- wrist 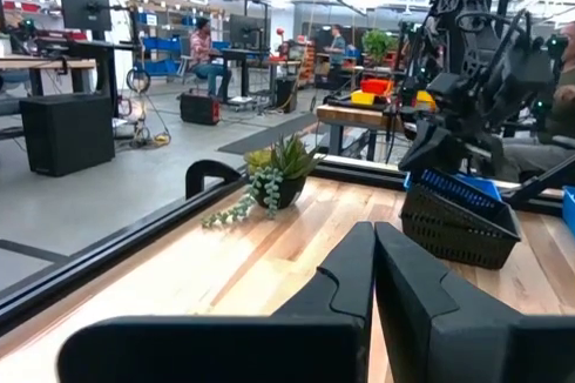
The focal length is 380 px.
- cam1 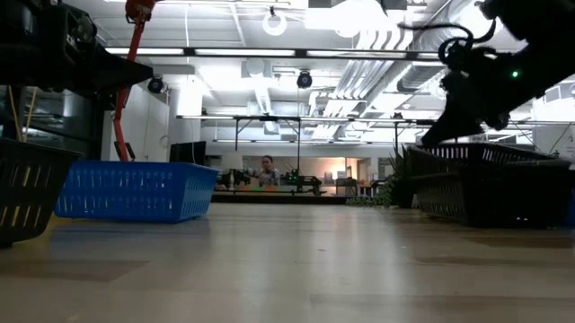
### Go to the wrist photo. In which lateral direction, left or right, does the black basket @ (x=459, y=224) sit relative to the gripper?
right

